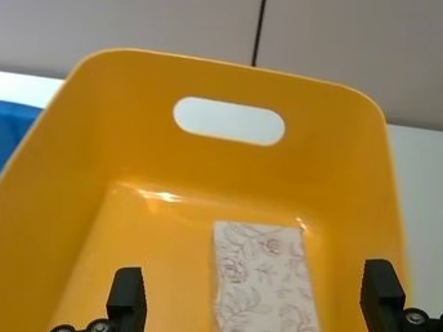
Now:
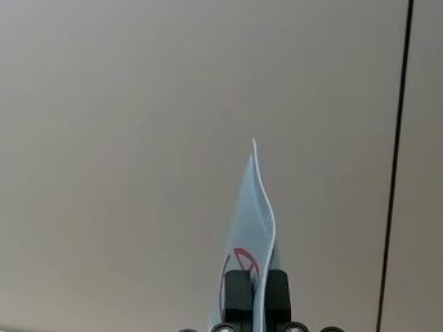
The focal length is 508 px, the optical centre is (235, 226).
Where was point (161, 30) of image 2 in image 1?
out of view
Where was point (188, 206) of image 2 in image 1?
out of view
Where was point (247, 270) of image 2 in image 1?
moved
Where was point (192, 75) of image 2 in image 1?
out of view
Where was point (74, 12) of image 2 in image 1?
out of view
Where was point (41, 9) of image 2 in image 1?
out of view
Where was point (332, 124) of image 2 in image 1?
out of view
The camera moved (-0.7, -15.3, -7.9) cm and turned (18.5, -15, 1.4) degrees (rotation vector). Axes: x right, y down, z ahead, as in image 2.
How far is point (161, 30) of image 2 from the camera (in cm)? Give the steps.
Match in image 1: out of view, so can't triangulate
Estimated depth: about 45.9 cm
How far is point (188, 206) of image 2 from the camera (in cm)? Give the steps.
Match in image 1: out of view, so can't triangulate
Estimated depth: about 54.8 cm
